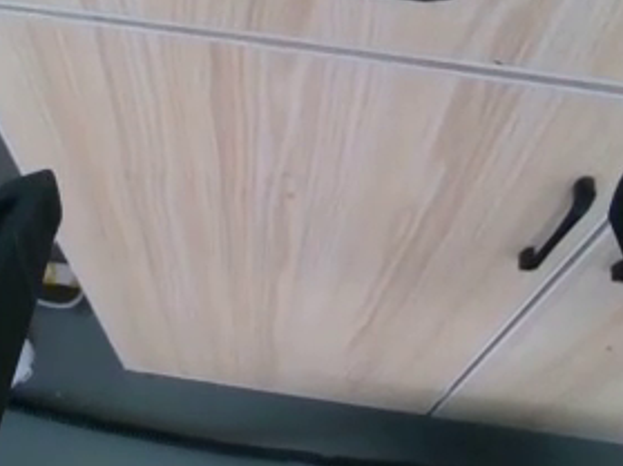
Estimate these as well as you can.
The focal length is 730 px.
<question>Pick the farther one: the spot at (503,52) or the spot at (508,288). Tell me briefly.</question>
<answer>The more distant is the spot at (508,288).</answer>
<question>i need the depth for the spot at (503,377)
A rough figure will do. Tell me briefly.</question>
<answer>Roughly 38 inches from the viewpoint.</answer>
<question>distance the spot at (213,290) and the spot at (438,449)
A rough figure will do. Tell me briefly.</question>
<answer>~21 inches</answer>
